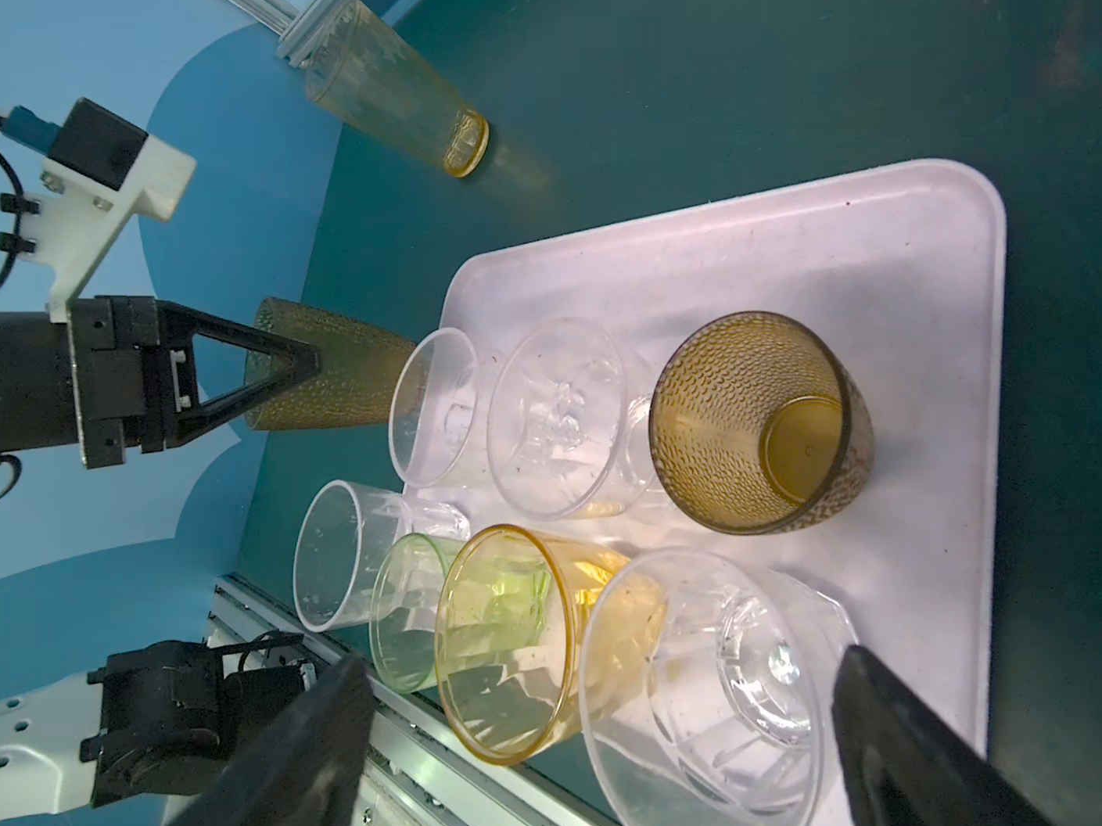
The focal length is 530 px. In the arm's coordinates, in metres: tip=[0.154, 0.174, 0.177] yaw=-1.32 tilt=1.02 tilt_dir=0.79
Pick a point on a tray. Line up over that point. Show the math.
Tray: at (870, 252)
Going straight down, the gripper lands at: (845, 625)
Offset right in the image ~ 0.034 m
Offset up in the image ~ 0.150 m
Image right, in the arm's axes = (cos(yaw), sin(yaw)) = (cos(-1.32), sin(-1.32)) = (0.248, -0.969)
Image up, in the arm's axes = (-sin(yaw), cos(yaw)) = (0.969, 0.248)
Move = offset right * image right + offset up * image up = 0.034 * (0.248, -0.969) + 0.150 * (0.969, 0.248) = (0.154, 0.004) m
Target = tip + move = (0.154, 0.174) + (0.154, 0.004) = (0.308, 0.178) m
Length of the move = sqrt(0.154**2 + 0.004**2) = 0.154 m
Already lined up (within 0.02 m)? 0.154 >= 0.02, so no
